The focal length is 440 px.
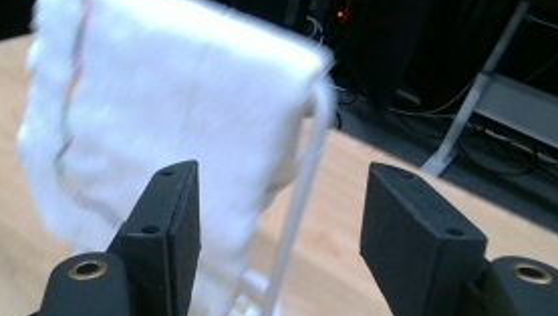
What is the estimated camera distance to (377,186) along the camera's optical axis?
9.8cm

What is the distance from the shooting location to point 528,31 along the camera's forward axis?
1.637 m

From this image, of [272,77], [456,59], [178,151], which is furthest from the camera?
[456,59]

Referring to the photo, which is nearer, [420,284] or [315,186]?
[420,284]

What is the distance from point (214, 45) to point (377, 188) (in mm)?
105

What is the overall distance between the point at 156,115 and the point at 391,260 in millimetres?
135

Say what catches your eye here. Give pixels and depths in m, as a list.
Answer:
- towel (154, 113): 0.194 m
- rack (295, 214): 0.204 m

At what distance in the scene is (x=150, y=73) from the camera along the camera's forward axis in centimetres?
18.9

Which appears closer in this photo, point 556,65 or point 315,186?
point 315,186

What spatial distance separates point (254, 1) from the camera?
4.919ft

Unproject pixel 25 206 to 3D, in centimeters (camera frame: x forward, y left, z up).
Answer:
(33.6, 20.5, -3.9)

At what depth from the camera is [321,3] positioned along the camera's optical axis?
1888mm

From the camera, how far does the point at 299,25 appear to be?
71.94 inches

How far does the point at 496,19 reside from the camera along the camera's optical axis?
1760mm

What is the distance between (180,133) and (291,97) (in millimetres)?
54

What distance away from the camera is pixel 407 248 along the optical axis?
0.084m

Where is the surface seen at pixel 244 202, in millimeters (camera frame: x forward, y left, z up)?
(191, 15, -20)

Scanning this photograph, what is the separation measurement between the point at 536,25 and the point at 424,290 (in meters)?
1.835
